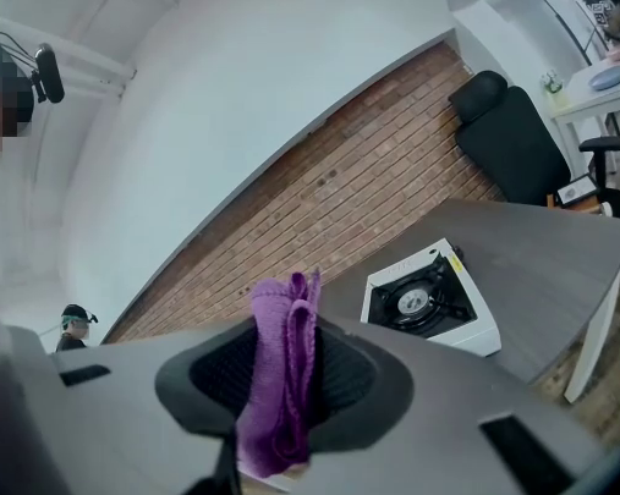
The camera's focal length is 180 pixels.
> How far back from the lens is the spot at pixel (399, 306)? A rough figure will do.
39 cm.
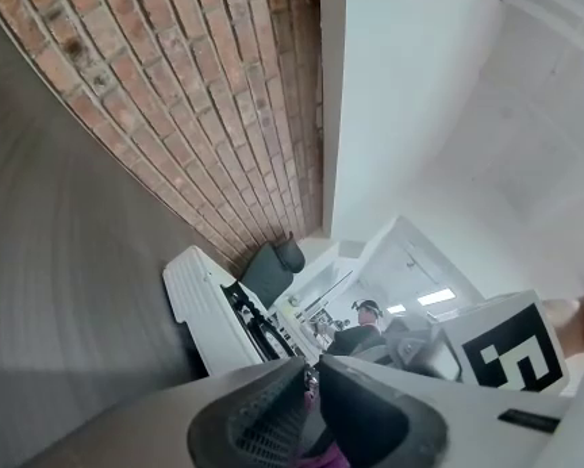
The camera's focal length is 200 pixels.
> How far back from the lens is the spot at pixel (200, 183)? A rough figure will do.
70 cm.
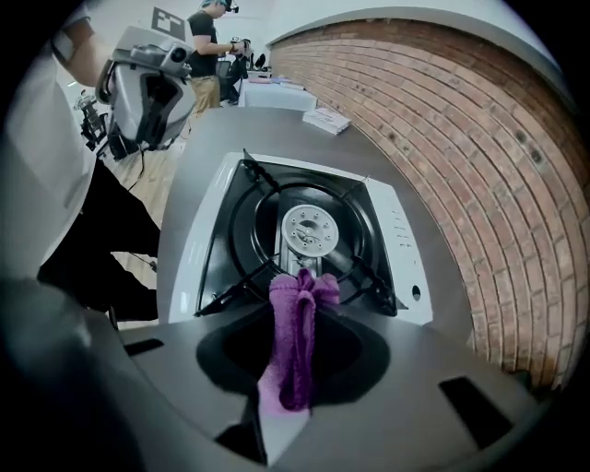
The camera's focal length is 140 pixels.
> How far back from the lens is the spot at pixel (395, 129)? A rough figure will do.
46 cm.
